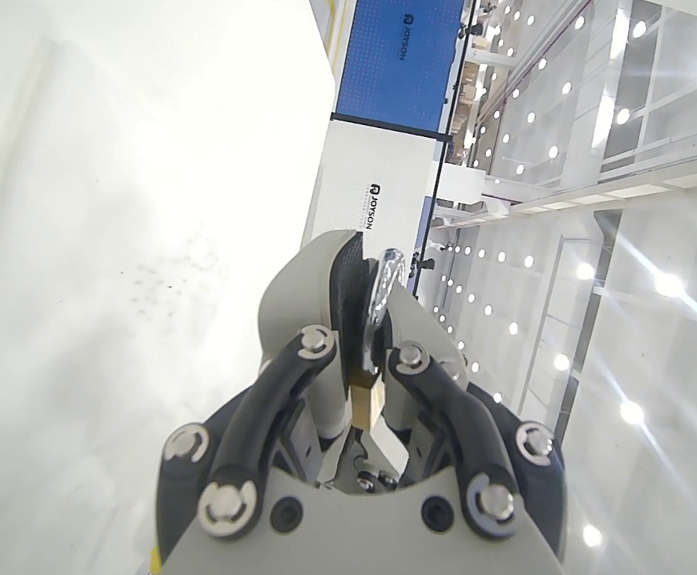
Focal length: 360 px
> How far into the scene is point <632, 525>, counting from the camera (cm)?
Approximately 504.5 cm.
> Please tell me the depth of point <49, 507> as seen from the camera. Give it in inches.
8.0 in from the camera.
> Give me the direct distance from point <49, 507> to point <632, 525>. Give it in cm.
Looks like 747.2 cm.
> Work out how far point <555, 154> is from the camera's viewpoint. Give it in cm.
662.1 cm, roughly.
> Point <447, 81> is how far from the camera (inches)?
Looks like 113.1 in.
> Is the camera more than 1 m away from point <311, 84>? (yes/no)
no
